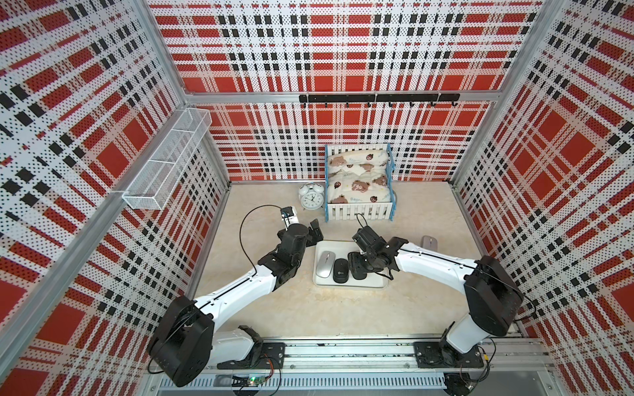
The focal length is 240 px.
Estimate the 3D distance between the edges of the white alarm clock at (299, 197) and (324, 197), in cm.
11.0
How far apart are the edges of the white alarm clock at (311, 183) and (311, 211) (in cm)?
13.0
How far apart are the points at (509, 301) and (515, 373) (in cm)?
48.4
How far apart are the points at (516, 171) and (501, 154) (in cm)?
11.2
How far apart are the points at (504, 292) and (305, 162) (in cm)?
96.7
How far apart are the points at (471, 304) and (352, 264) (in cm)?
38.8
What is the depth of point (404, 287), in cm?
89.4
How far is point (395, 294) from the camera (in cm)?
87.8
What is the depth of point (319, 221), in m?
1.083
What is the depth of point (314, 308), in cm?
84.8
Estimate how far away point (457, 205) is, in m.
1.145
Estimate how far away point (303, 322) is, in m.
0.822
